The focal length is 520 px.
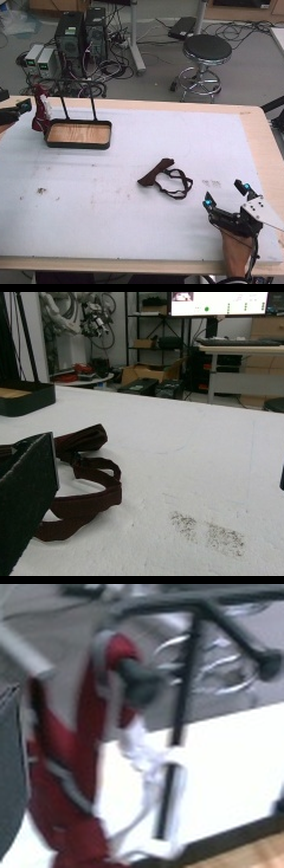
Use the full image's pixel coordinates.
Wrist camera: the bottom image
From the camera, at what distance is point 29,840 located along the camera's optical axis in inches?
13.57

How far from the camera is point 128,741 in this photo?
18.8 centimetres

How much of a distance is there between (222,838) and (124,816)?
0.252ft

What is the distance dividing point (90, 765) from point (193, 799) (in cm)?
20.0

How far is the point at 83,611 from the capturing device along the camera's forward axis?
208.1cm

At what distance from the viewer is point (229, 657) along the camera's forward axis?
163.1 centimetres

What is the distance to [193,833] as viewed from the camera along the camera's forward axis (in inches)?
14.04

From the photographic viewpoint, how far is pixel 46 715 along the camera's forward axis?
206 mm

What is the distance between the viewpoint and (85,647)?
1.84 m

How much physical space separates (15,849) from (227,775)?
0.16 meters

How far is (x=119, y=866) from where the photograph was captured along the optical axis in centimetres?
19.9

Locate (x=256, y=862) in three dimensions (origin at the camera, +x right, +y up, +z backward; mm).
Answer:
(72, -84, -326)

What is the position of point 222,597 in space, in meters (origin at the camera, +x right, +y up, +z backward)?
(0.033, 0.052, -0.207)

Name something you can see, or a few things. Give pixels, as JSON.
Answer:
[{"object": "hanging red tie", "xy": [68, 811]}]

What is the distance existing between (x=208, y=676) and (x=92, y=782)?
141.1cm
